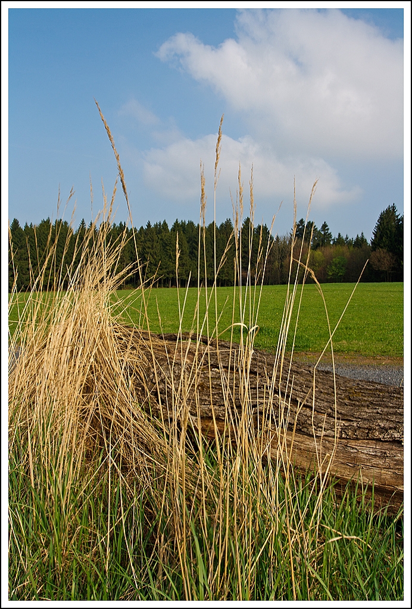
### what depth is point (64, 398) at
The depth is 201.1 centimetres.

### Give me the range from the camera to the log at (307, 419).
Roughly 220.5 centimetres.

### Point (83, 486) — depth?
Looks like 179.6 centimetres.

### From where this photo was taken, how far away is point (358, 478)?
Close to 202.1 centimetres.

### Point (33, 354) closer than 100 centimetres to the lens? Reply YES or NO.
NO

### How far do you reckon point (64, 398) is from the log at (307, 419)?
They're about 102.3 centimetres apart.

